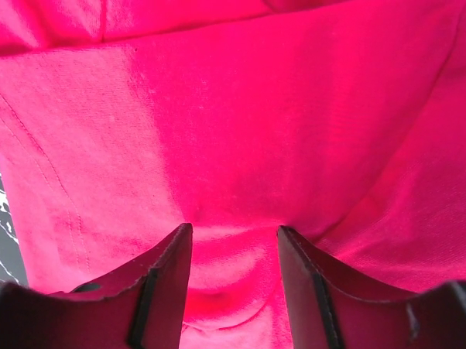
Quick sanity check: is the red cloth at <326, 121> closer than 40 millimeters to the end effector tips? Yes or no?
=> No.
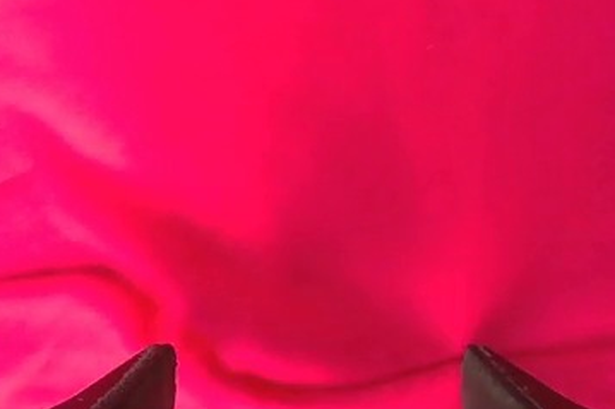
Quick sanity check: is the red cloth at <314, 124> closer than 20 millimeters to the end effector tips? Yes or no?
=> No.
